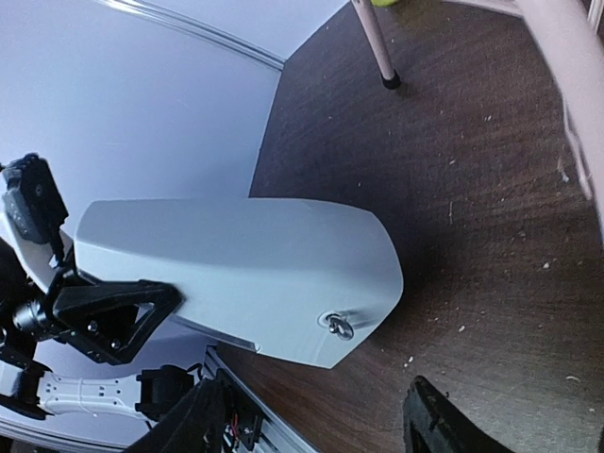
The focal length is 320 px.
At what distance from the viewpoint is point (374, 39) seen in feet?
0.771

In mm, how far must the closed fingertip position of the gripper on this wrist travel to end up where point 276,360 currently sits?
332

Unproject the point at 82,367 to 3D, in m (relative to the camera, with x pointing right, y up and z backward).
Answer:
(-0.477, -0.304, -0.518)

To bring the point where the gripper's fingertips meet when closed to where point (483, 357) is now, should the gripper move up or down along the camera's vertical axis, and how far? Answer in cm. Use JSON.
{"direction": "down", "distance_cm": 3.2}

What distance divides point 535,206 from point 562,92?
0.086m

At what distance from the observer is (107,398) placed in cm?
35.8

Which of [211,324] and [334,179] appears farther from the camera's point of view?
[334,179]

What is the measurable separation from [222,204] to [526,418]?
9.37 inches

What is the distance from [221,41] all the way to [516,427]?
2.910ft

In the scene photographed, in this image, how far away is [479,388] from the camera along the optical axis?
169 millimetres

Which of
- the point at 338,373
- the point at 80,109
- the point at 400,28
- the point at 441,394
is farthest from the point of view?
the point at 80,109

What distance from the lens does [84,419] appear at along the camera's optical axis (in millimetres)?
476

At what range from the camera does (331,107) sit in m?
0.451

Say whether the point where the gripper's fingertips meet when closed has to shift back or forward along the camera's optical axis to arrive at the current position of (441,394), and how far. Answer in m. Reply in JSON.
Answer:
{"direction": "back", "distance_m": 0.017}

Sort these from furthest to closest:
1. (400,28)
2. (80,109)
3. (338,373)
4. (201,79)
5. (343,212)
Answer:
(201,79), (80,109), (400,28), (338,373), (343,212)

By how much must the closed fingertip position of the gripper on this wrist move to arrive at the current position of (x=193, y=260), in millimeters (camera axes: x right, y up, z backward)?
(-62, 35, -71)

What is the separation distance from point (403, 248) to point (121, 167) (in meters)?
0.582

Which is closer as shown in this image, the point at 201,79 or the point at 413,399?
the point at 413,399

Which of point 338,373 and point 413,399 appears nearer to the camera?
point 413,399

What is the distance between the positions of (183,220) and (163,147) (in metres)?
0.532

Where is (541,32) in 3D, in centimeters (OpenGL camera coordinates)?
(18.8, 15.4, -17.6)

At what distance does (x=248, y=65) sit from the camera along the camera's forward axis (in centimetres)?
75.5

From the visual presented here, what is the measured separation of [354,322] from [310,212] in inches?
3.06

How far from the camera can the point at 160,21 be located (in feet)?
2.073

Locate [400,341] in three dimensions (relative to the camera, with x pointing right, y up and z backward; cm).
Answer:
(7.5, -9.4, -23.9)

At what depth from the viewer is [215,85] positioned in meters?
0.706

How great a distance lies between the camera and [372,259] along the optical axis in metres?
0.196
